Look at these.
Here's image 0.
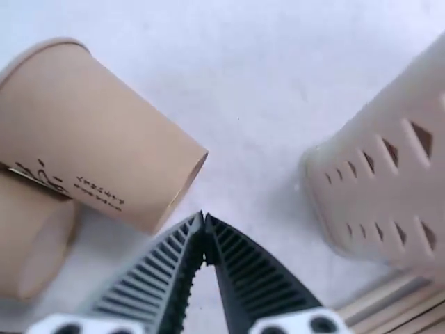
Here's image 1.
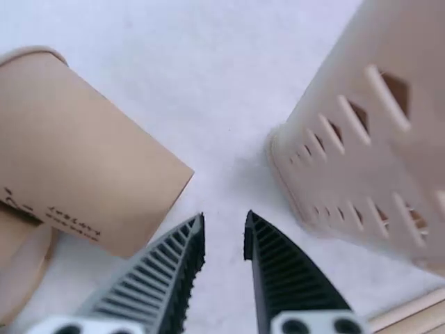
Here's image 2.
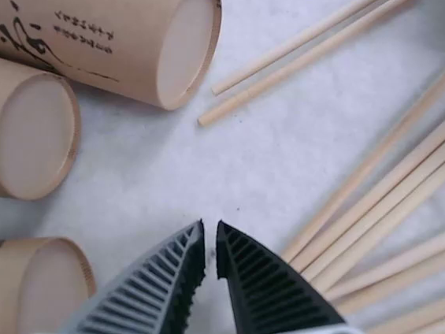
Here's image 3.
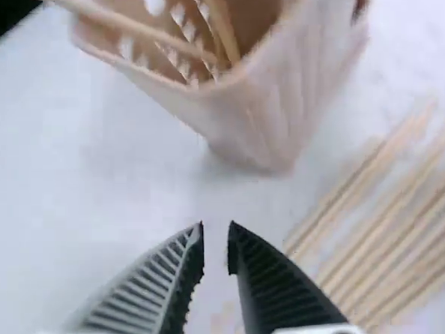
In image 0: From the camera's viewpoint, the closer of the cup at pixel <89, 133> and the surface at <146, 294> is the surface at <146, 294>.
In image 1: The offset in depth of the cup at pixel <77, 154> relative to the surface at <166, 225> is -5 cm.
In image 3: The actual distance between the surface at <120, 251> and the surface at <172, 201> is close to 5 cm.
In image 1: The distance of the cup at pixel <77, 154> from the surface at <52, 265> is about 9 cm.
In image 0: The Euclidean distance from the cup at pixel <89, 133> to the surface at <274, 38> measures 13 cm.
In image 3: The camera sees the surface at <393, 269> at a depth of 21 cm.
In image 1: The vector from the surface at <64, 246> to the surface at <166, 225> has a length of 6 cm.
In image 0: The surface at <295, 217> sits 18 cm from the camera.
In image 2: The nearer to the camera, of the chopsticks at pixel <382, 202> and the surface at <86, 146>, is the chopsticks at pixel <382, 202>.
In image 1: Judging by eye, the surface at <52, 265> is 18 cm from the camera.
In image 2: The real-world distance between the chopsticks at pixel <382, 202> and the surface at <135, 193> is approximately 10 cm.
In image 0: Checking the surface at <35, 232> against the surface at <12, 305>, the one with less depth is the surface at <35, 232>.
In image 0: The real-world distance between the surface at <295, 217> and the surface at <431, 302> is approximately 9 cm.
